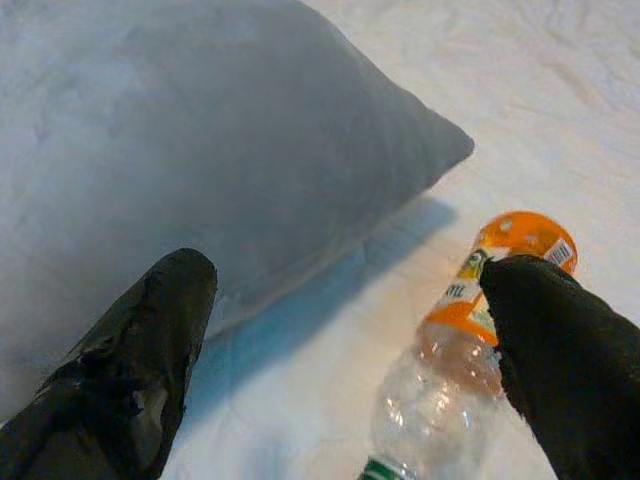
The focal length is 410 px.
Estimate how far from the lens the spot at pixel (112, 282) is. I need it in cm. Number only.
14.2
Find the distance between the spot at pixel (103, 386) and the spot at pixel (147, 381). I need it in cm. Number only.
0.7
Quick one: depth of the spot at pixel (103, 386) (cm)? Number only.
5.8
Given 3 centimetres, is the spot at pixel (147, 381) nearer the camera than that?
No.
distance from the spot at pixel (364, 421) to the spot at pixel (112, 282) (cm)? Number only.
14.2
Compared with the spot at pixel (364, 421), is the spot at pixel (624, 56) closer to the camera?
No.
